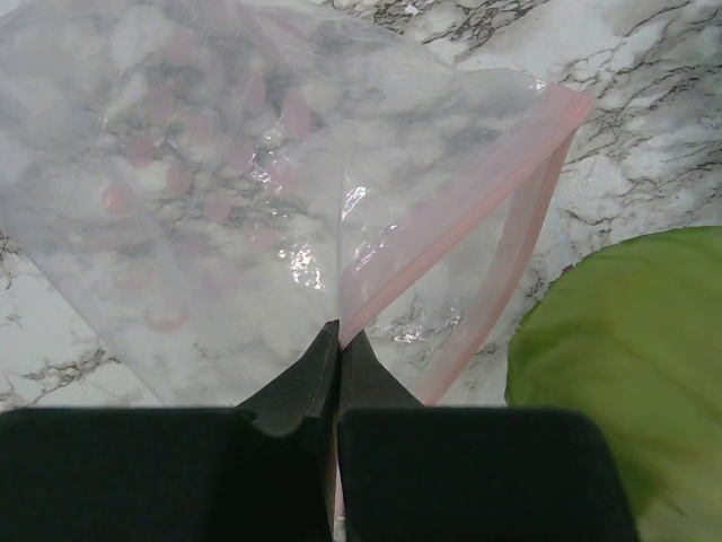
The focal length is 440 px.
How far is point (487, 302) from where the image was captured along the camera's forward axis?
0.285m

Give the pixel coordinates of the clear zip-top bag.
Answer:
(203,169)

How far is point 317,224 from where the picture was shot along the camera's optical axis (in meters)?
0.307

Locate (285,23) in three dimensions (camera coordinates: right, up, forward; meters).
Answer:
(-0.054, 0.175, 0.303)

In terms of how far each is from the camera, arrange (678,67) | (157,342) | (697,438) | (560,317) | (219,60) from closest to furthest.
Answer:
(697,438), (560,317), (678,67), (219,60), (157,342)

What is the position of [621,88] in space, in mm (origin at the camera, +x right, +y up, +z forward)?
(155, 113, 264)

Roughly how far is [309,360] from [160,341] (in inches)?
10.77

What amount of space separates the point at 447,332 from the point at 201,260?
0.608 feet

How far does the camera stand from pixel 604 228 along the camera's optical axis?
0.888ft

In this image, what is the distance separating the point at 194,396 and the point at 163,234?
125 millimetres

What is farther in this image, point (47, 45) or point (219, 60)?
point (47, 45)

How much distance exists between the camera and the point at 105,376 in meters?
0.350

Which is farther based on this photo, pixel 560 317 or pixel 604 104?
pixel 604 104

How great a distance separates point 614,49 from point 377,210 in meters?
0.173

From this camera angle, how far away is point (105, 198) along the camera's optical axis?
0.340 metres

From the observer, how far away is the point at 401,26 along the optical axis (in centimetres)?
28.7

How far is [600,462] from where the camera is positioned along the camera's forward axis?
0.102 feet

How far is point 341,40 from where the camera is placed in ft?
0.970
